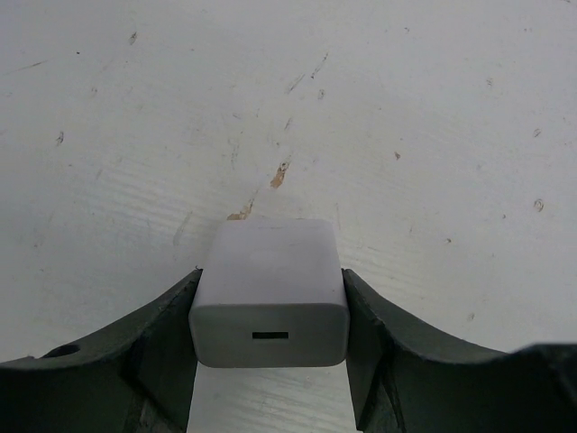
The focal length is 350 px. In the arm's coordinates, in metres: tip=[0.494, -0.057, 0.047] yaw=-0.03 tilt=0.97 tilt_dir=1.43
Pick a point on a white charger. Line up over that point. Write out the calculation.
White charger: at (269, 308)
Spot straight below the gripper: (274, 277)
Gap right in the picture ≈ -0.006 m
Gap up in the picture ≈ -0.009 m
Picture right, in the arm's axes = (cos(yaw), sin(yaw)) = (cos(-0.03), sin(-0.03)) = (1.000, -0.030)
Picture up, in the arm's axes = (-sin(yaw), cos(yaw)) = (0.030, 1.000)
Move = gap right × picture right + gap up × picture up = -0.006 × (1.000, -0.030) + (-0.009) × (0.030, 1.000) = (-0.006, -0.009) m
Target = tip + move = (0.494, -0.057) + (-0.006, -0.009) = (0.488, -0.066) m
Length of the move = √((-0.006)² + (-0.009)²) = 0.011 m
Lined up to begin with (within 0.02 m)? 0.011 < 0.02, so yes
